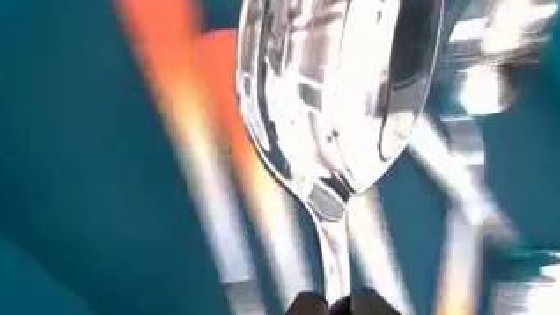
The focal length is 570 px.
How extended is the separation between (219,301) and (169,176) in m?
0.04

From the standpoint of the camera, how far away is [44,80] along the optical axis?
17.1 centimetres

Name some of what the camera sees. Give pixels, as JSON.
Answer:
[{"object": "spoon", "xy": [344, 60]}]

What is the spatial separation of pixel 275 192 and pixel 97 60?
0.07m

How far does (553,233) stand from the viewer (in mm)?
205

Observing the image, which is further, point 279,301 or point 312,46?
point 279,301

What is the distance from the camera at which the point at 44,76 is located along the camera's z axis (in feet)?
0.56

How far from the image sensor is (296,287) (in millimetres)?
184

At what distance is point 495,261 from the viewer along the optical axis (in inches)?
7.78

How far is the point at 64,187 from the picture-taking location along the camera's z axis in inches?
6.78

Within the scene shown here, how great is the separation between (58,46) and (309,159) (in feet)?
0.33

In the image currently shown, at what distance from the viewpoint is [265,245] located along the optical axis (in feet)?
0.60

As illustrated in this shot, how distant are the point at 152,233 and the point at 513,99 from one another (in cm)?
12.8

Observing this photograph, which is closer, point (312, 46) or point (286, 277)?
point (312, 46)

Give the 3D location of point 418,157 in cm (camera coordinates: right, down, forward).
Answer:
(4.6, 0.0, 19.3)

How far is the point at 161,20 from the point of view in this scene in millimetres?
175

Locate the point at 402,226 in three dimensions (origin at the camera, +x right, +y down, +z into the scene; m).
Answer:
(0.041, 0.023, 0.193)
